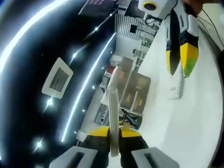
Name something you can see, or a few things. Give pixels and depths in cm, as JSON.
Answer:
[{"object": "pale ruler", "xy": [112, 113], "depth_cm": 9.4}]

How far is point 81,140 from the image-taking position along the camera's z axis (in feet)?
14.272

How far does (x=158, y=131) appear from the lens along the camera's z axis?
21.4 centimetres

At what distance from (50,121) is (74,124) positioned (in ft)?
7.047

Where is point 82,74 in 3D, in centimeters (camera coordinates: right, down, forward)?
(-130.4, -40.0, 365.5)

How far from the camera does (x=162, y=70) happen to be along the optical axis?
366mm

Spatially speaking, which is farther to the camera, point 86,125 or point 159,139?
point 86,125

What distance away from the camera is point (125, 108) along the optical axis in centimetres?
43.1

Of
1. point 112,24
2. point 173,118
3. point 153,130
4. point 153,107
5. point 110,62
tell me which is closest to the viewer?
point 173,118

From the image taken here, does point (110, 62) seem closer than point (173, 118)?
No

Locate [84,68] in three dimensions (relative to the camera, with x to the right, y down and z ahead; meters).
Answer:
(-1.215, -0.671, 3.653)

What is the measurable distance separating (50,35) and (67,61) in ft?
3.656

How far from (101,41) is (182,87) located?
4528 mm

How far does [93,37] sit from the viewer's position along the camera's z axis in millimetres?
3356

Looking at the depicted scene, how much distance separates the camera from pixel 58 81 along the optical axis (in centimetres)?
199.0

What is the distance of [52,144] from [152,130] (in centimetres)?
433.9

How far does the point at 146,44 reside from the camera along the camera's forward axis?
3860 mm

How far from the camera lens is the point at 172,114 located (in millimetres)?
185
